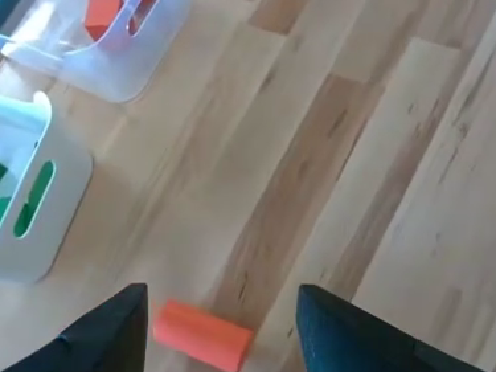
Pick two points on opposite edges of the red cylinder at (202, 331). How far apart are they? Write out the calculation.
Physical span ~ 3.1 cm
Opposite edges: (191, 357), (210, 313)
Apparent span = sqrt((210 - 191)**2 + (357 - 313)**2) = 48 px
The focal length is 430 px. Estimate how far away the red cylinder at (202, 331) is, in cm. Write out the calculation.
Depth = focal length * physical span / apparent span = 430 * 3.1 / 48 = 27.8 cm
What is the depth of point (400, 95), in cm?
31.2
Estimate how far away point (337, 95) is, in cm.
32.4
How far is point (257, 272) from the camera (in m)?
0.305
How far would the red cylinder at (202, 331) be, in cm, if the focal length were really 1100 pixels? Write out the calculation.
Depth = focal length * physical span / apparent span = 1100 * 3.1 / 48 = 71.0 cm
